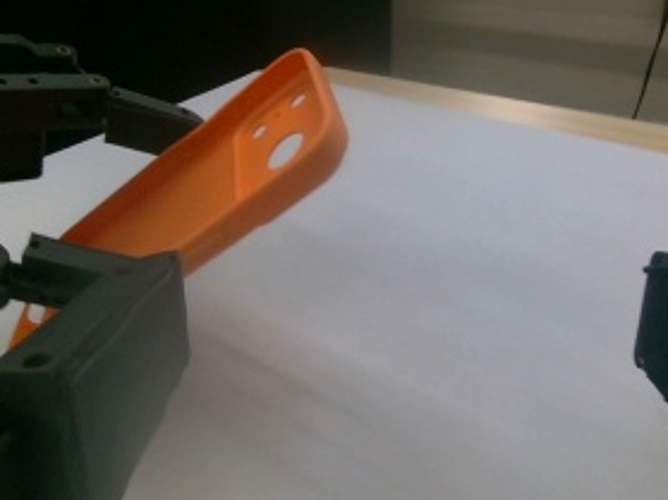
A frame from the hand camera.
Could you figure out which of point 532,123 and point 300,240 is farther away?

point 532,123

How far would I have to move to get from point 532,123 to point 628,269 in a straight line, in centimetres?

25.1 cm

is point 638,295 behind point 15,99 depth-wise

yes

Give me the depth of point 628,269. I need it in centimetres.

27.1 cm

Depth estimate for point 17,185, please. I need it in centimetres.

45.2 cm

